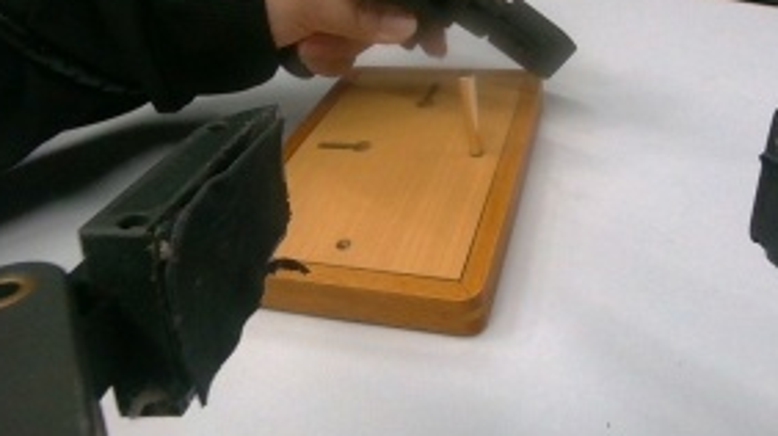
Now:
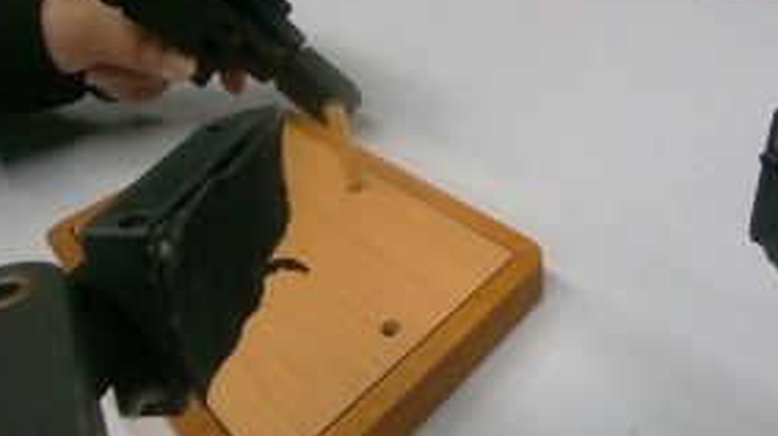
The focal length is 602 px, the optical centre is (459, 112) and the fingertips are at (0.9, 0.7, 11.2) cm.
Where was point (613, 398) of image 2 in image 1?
[589, 393]
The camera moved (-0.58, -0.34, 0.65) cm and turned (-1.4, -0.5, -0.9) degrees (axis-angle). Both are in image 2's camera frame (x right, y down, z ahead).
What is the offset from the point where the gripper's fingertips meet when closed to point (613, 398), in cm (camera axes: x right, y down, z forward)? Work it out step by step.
In image 1: (589, 393)
Lens distortion: small
Corrected for the turn = (589, 393) rotated by (1.4, 0.5, 0.9) degrees = (589, 378)
Shift in x = 589 - 613 = -24 px
Pixels from centre = 589 - 459 = 130 px
Depth = (focal length * move right - pixels from centre * move ahead) / shift = (602 * (-0.58) - 130 * 0.65) / (-24) = (-349.16 - 84.5) / (-24) = -433.66 / (-24) = 18.1 cm
Right of the camera = (x - centre x) * depth / focal length = (613 - 459) * 18.1 / 602 = 4.6 cm
Down from the camera = (y - centre y) * depth / focal length = (398 - 112) * 18.1 / 602 = 8.6 cm
From the fingertips = (right, down, depth) - fingertips = (4.6, 8.6, 18.1) - (0.9, 0.7, 11.2) = (3.7, 7.9, 6.9) cm
Is that point where the fingertips would close? no
